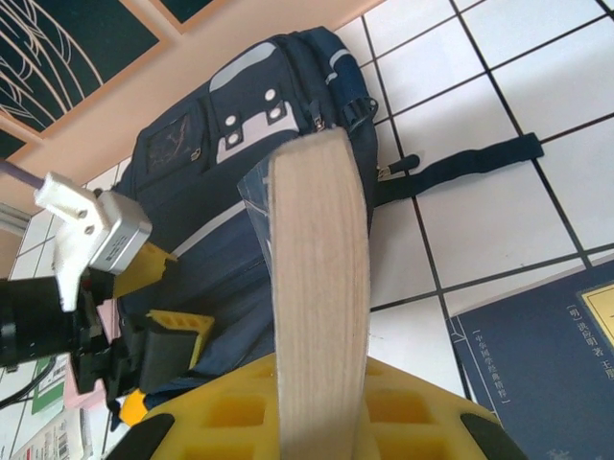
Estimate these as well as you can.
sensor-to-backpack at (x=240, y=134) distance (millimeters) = 448
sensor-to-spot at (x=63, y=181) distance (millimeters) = 249
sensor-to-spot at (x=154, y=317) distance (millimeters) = 266
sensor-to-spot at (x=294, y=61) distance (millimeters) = 452
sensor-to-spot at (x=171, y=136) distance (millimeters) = 515
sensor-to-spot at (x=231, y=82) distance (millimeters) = 501
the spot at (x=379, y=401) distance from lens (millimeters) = 68
